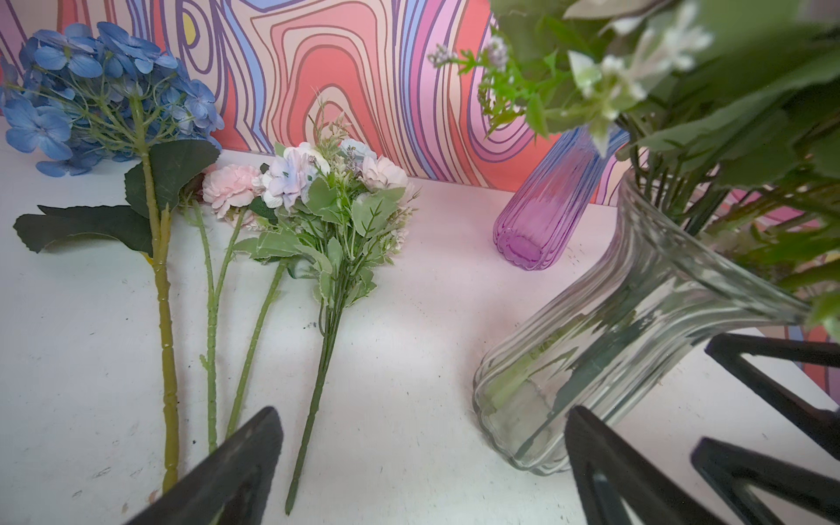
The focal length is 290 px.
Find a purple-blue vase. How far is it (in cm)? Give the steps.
Location: (535, 225)
Edge pixels: (532, 172), (584, 208)
Size in pixels = √((584 - 532)² + (208 - 172)²) = 63 px
Actual size ≈ 8.0 cm
Depth = focal length × actual size / size in pixels = 290 × 8.0 / 63 = 36.8 cm
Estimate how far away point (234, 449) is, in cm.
7.8
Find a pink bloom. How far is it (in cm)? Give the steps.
Location: (229, 184)
Edge pixels: (222, 167), (241, 206)
Size in pixels = √((241 - 222)² + (206 - 167)²) = 43 px
Actual size ≈ 4.5 cm
Depth = focal length × actual size / size in pixels = 290 × 4.5 / 43 = 30.3 cm
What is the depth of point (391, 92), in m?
0.478
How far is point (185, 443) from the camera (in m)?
0.200
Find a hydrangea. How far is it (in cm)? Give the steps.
Location: (80, 70)
Edge pixels: (96, 38), (120, 160)
Size in pixels = √((120 - 96)² + (160 - 38)²) = 124 px
Actual size ≈ 13.1 cm
Depth = focal length × actual size / size in pixels = 290 × 13.1 / 124 = 30.6 cm
